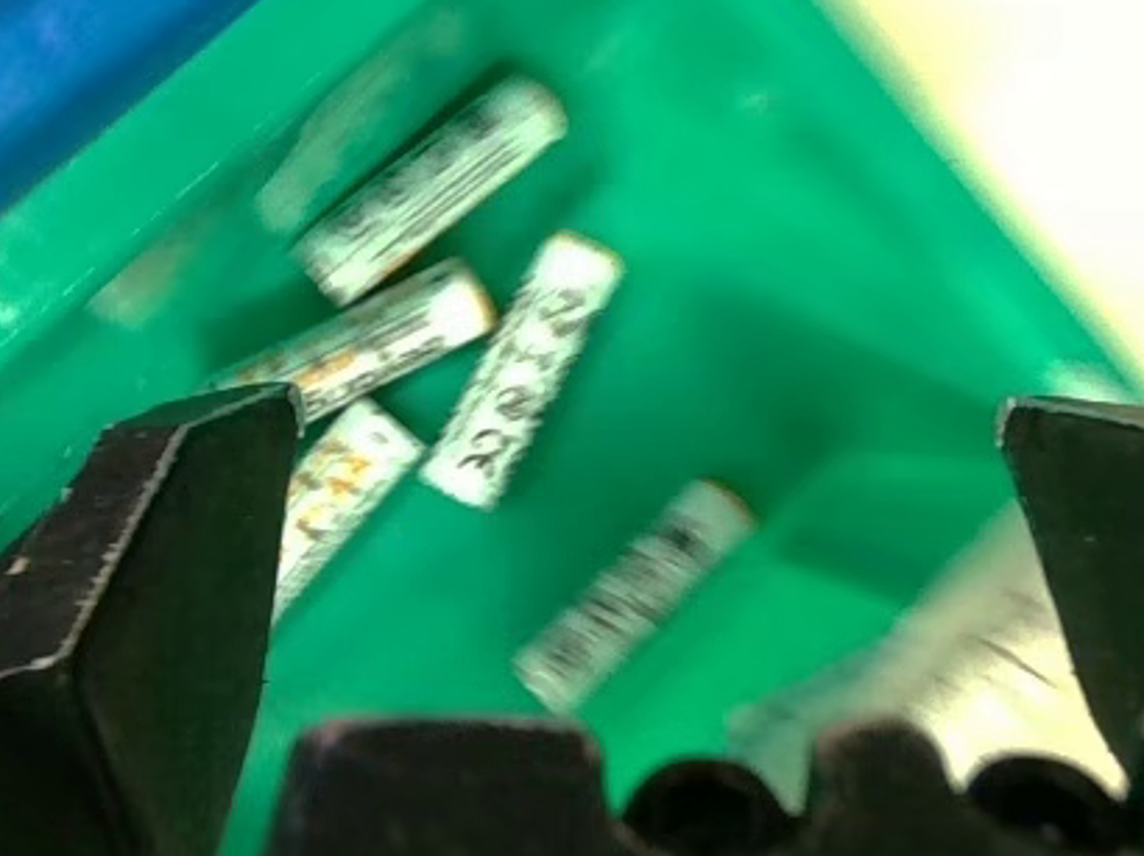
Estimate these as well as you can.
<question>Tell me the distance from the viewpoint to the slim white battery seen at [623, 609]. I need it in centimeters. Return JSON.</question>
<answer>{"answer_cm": 19.4}</answer>
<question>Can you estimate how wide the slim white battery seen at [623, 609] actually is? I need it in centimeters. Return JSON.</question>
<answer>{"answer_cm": 1.3}</answer>
